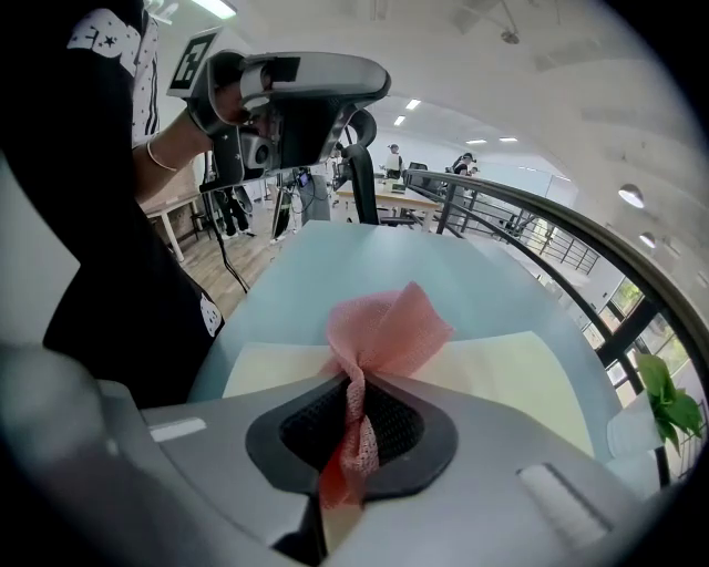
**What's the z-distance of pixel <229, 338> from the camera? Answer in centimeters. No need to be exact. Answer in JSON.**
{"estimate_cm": 19}

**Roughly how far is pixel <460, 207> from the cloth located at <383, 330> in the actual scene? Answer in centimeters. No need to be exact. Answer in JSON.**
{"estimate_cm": 137}

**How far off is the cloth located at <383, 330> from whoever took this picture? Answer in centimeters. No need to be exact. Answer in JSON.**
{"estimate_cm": 12}

